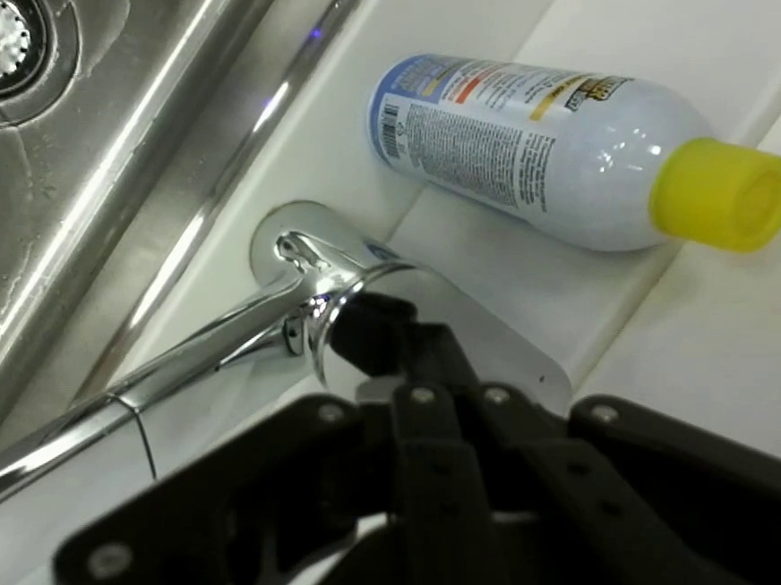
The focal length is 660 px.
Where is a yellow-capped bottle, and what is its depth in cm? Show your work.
Pixel: (583, 148)
Edges: (569, 242), (593, 73)
Apparent size = √((593 - 569)² + (242 - 73)²) = 171 px
True size ≈ 6.2 cm
Depth = focal length × true size / apparent size = 660 × 6.2 / 171 = 23.9 cm
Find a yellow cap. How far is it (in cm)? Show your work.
Pixel: (722, 196)
Edges: (710, 244), (735, 146)
Apparent size = √((735 - 710)² + (244 - 146)²) = 101 px
True size ≈ 3.1 cm
Depth = focal length × true size / apparent size = 660 × 3.1 / 101 = 20.3 cm
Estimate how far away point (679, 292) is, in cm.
25.9
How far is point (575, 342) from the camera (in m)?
0.274
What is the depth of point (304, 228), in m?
0.343
